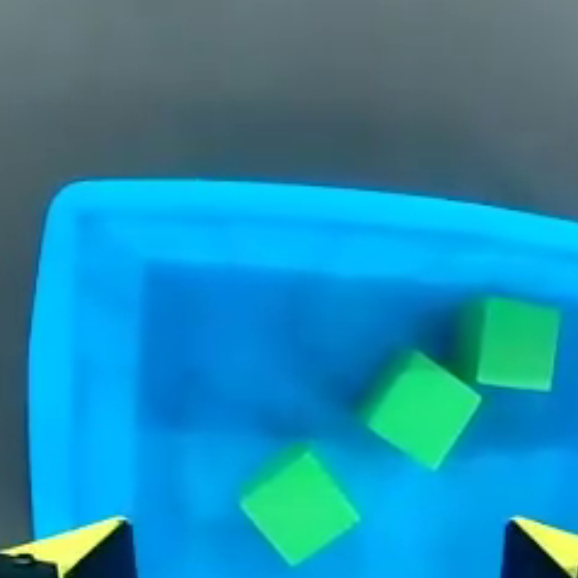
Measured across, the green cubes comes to 1.2 inches.
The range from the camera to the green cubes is 6.5 inches.
